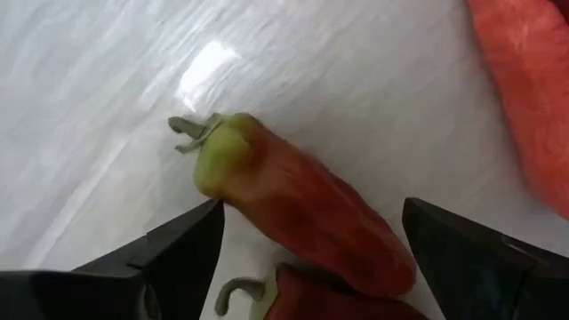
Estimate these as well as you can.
Say whether the red pepper at (255, 172) is left of the gripper.
yes
